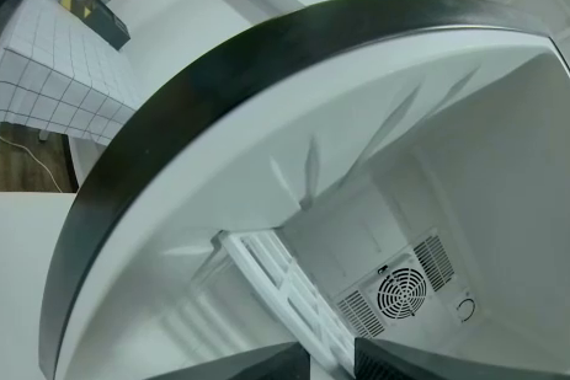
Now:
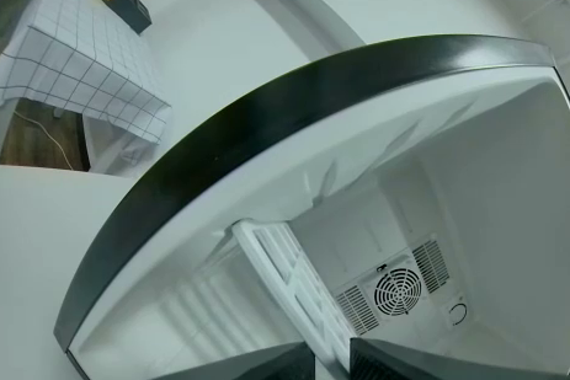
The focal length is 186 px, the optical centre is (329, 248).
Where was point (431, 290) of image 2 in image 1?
[436, 288]
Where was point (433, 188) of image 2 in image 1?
[431, 181]
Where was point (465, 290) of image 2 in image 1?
[472, 285]
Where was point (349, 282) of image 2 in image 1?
[349, 287]
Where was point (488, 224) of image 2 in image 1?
[492, 214]
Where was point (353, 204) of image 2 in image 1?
[347, 204]
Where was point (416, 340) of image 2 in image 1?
[425, 341]
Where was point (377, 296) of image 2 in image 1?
[380, 300]
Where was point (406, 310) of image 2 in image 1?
[412, 312]
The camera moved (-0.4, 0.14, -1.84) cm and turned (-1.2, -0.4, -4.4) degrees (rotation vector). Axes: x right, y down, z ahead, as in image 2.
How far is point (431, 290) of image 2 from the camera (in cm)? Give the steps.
Same point in image 1: (436, 288)
Lens distortion: too large to triangulate
Estimated depth ≈ 29.8 cm
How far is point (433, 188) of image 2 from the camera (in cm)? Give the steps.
Same point in image 1: (431, 181)
Lens distortion: too large to triangulate
Estimated depth ≈ 26.7 cm
